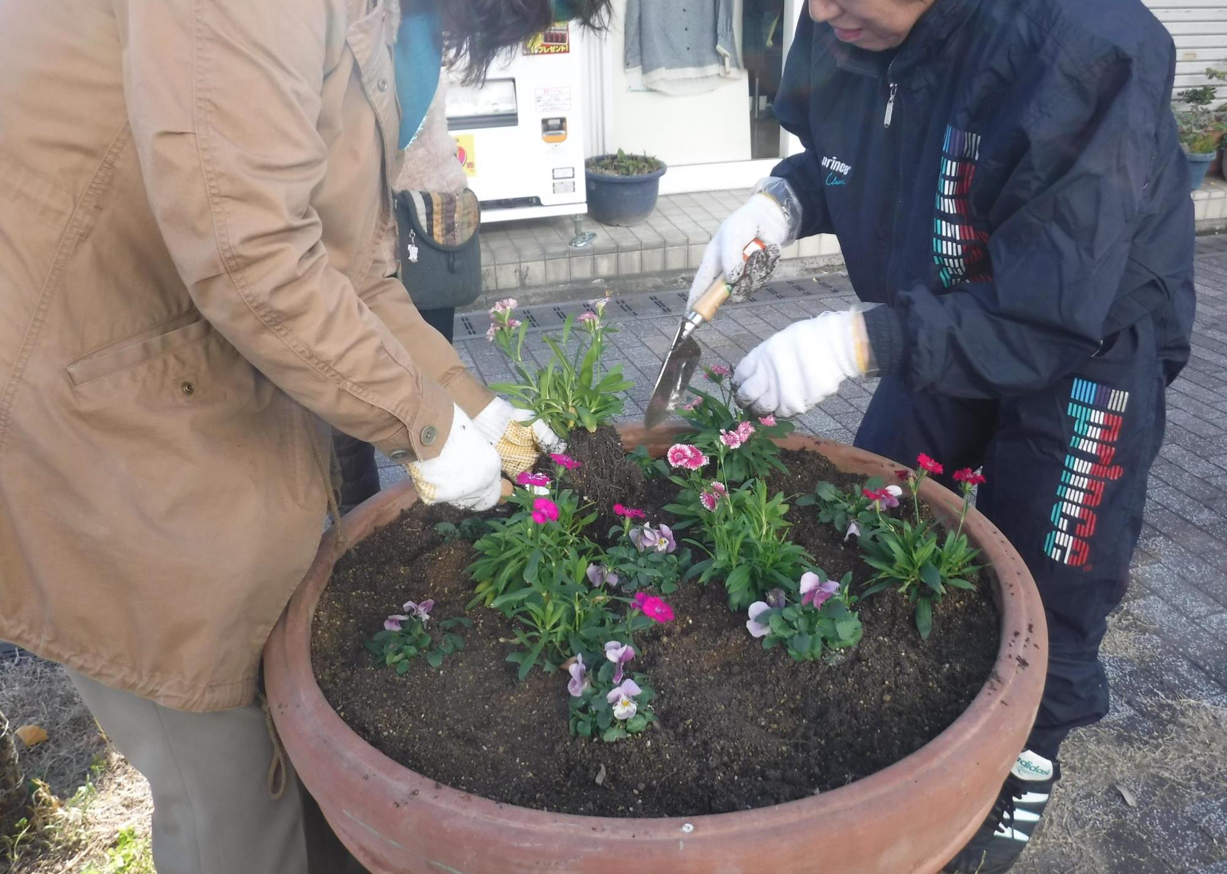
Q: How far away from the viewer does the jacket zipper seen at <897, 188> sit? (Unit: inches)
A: 55.8 inches
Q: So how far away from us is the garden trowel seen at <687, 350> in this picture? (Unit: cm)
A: 145.1 centimetres
